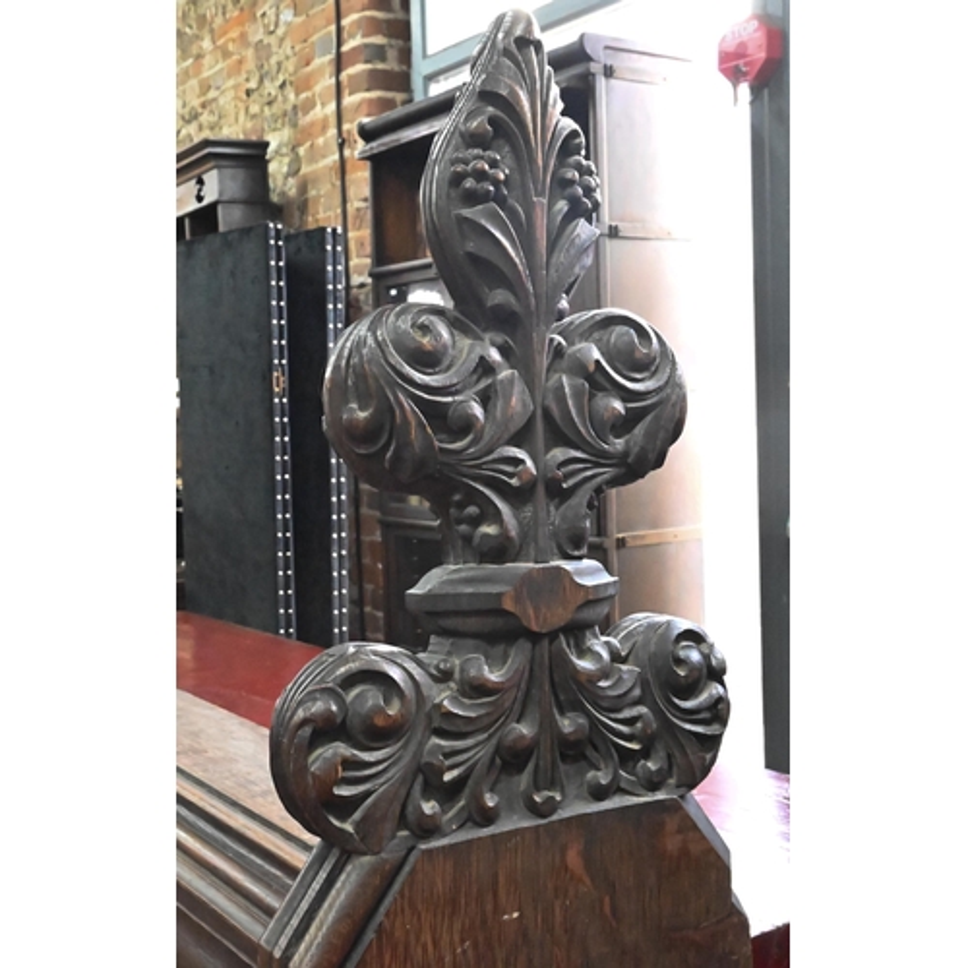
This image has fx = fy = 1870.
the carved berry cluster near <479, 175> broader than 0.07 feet Yep.
